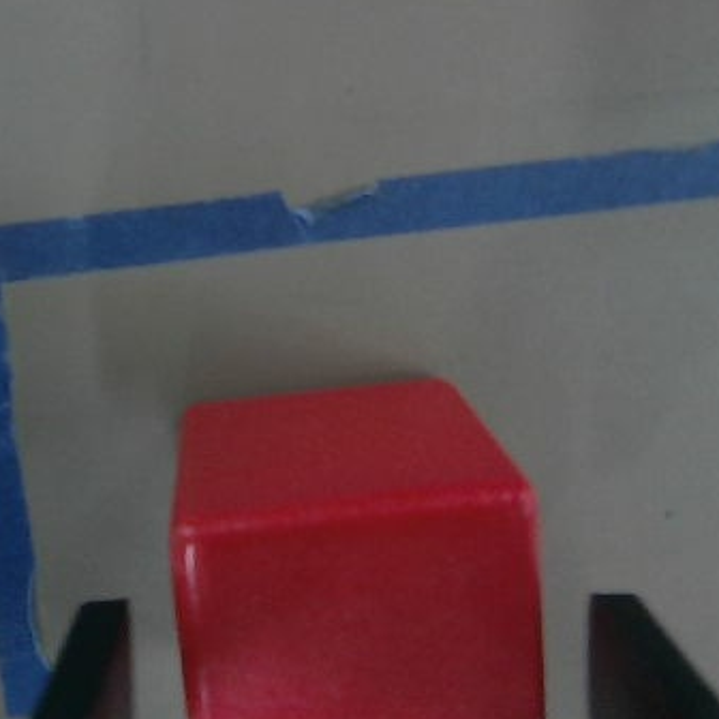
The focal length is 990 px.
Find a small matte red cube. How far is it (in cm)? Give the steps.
Location: (354, 527)
Edge pixels: (175, 598), (539, 585)
Size in pixels = √((539 - 175)² + (598 - 585)²) = 364 px
Physical size ≈ 4.9 cm
Distance = focal length × physical size / size in pixels = 990 × 4.9 / 364 = 13.3 cm
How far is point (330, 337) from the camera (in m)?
0.176
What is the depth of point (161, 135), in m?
0.166
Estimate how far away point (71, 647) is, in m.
0.139
